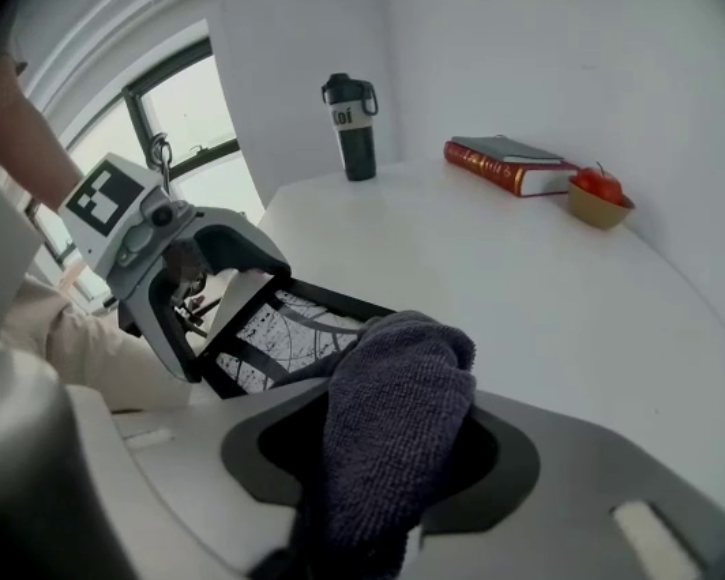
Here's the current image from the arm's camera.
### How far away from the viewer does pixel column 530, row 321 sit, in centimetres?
13.2

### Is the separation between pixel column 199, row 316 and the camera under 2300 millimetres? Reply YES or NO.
YES.

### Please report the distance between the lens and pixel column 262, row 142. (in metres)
1.155

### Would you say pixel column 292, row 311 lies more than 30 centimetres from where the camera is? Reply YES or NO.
NO.

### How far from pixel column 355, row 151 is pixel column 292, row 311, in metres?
0.359

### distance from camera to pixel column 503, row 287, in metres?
0.159

